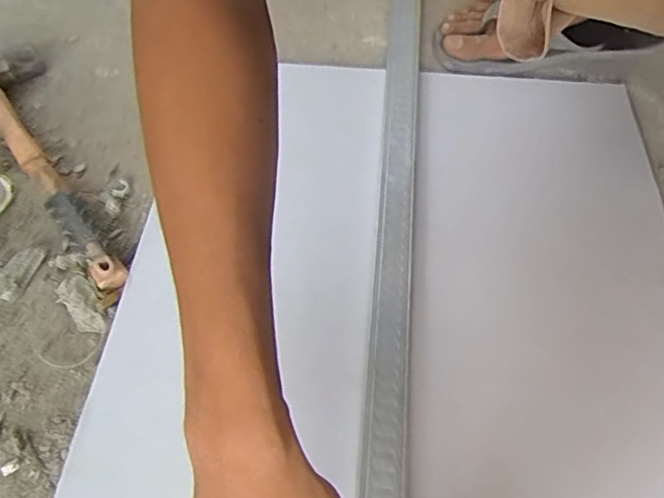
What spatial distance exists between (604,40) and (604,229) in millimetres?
237

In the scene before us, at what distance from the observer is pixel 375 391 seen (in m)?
0.420

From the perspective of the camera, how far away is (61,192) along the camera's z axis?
0.530m

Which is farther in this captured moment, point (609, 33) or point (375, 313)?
point (609, 33)

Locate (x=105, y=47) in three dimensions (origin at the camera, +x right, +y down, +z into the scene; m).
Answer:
(-0.278, -0.247, 0.678)

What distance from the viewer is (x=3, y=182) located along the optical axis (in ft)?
1.819

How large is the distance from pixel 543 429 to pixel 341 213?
308mm

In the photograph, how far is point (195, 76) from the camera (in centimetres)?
26.8

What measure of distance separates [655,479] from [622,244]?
8.67 inches

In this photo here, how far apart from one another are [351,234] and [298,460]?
40.4 centimetres

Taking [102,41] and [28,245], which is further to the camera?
[102,41]

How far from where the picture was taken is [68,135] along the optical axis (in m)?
0.600

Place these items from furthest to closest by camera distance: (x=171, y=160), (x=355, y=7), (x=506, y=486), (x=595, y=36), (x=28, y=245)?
1. (x=355, y=7)
2. (x=595, y=36)
3. (x=28, y=245)
4. (x=506, y=486)
5. (x=171, y=160)

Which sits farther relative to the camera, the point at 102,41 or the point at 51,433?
the point at 102,41

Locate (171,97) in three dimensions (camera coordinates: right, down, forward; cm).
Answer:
(-7.8, -7.3, 26.7)

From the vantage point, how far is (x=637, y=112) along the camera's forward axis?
61.8 centimetres

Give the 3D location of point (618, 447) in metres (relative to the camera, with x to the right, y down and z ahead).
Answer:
(0.226, 0.157, 0.433)

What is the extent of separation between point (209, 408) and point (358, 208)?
419mm

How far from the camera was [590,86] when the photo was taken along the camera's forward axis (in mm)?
623

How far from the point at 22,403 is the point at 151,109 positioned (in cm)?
29.9

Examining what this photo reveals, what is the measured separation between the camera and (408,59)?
62.4 cm

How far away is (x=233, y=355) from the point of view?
0.244 metres

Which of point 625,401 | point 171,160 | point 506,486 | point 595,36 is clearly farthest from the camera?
point 595,36
